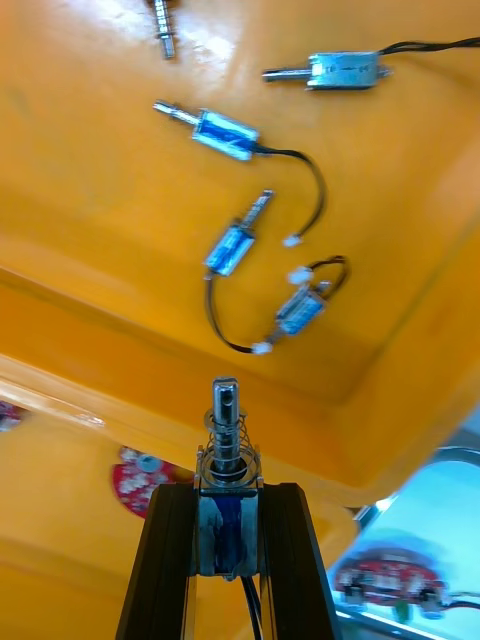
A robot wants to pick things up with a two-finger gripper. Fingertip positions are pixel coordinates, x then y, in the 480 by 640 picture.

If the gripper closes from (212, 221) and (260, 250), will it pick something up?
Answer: Yes

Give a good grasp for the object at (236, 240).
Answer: [[214, 211], [268, 247]]

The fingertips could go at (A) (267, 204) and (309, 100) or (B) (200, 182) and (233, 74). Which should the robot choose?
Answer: B

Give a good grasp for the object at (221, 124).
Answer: [[209, 168], [236, 95]]

